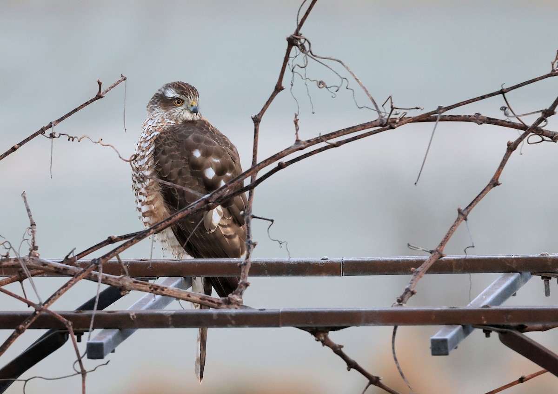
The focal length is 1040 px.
Is the hawk's width bigger than 0.06 metres? Answer: Yes.
Check the length of the hawk. Answer: 0.35 metres.
Guess how far the hawk is from the lens. Answer: 1.21 metres.
